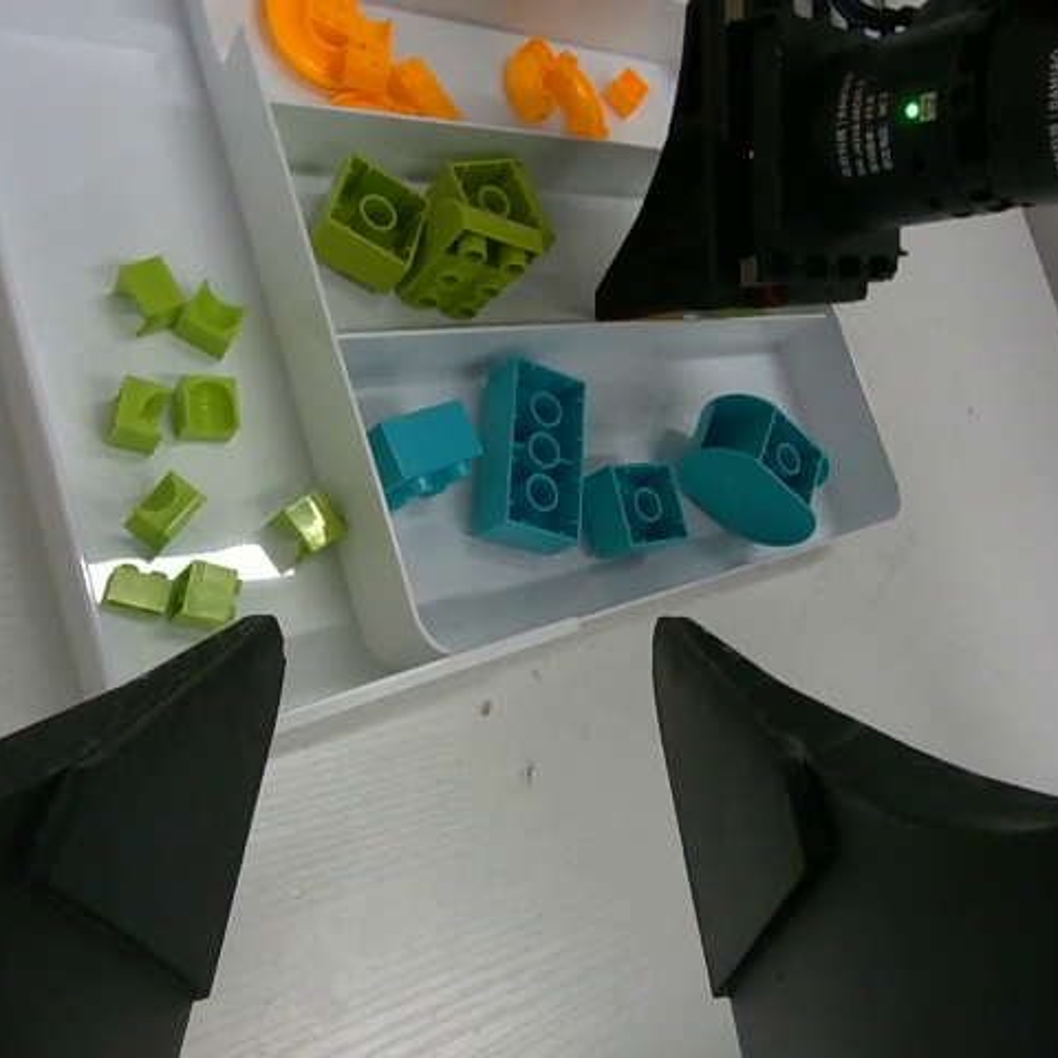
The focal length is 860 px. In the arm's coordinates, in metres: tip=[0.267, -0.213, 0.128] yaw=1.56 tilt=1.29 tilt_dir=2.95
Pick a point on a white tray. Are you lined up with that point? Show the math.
White tray: pixel (82, 144)
Going straight down, the gripper lands at: (314, 704)
Offset right in the image ~ -0.077 m
Offset up in the image ~ 0.170 m
Image right, in the arm's axes = (cos(yaw), sin(yaw)) = (cos(1.56), sin(1.56)) = (0.011, 1.000)
Image up, in the arm's axes = (-sin(yaw), cos(yaw)) = (-1.000, 0.011)
Move = offset right * image right + offset up * image up = -0.077 * (0.011, 1.000) + 0.170 * (-1.000, 0.011) = (-0.171, -0.075) m
New position = tip + move = (0.267, -0.213) + (-0.171, -0.075) = (0.096, -0.288) m
Distance to move = sqrt((-0.171)**2 + (-0.075)**2) = 0.187 m
Lined up (within 0.02 m)? 0.187 >= 0.02, so no
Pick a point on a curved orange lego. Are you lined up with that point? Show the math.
Curved orange lego: pixel (567, 82)
Going straight down, the gripper lands at: (314, 704)
Offset right in the image ~ 0.101 m
Offset up in the image ~ 0.285 m
Image right, in the arm's axes = (cos(yaw), sin(yaw)) = (cos(1.56), sin(1.56)) = (0.011, 1.000)
Image up, in the arm's axes = (-sin(yaw), cos(yaw)) = (-1.000, 0.011)
Move = offset right * image right + offset up * image up = 0.101 * (0.011, 1.000) + 0.285 * (-1.000, 0.011) = (-0.284, 0.104) m
New position = tip + move = (0.267, -0.213) + (-0.284, 0.104) = (-0.017, -0.109) m
Distance to move = sqrt((-0.284)**2 + 0.104**2) = 0.302 m
Lined up (within 0.02 m)? 0.302 >= 0.02, so no
